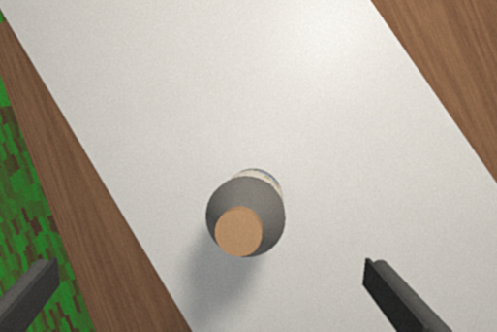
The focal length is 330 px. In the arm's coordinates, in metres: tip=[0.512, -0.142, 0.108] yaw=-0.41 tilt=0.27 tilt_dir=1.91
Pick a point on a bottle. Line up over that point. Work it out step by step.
Bottle: at (243, 221)
Going straight down, the gripper lands at: (240, 214)
Gap right in the picture ≈ 0.002 m
Gap up in the picture ≈ -0.005 m
Picture right, in the arm's axes = (cos(yaw), sin(yaw)) = (cos(-0.41), sin(-0.41)) = (0.917, -0.399)
Picture up, in the arm's axes = (-sin(yaw), cos(yaw)) = (0.399, 0.917)
Move = gap right · picture right + gap up · picture up = 0.002 · (0.917, -0.399) + (-0.005) · (0.399, 0.917) = (0.000, -0.005) m
Target = tip + move = (0.512, -0.142) + (0.000, -0.005) = (0.512, -0.147) m
Distance to move = √(0.000² + (-0.005)²) = 0.005 m
Lined up before moving (within 0.02 m)? 0.005 < 0.02, so yes
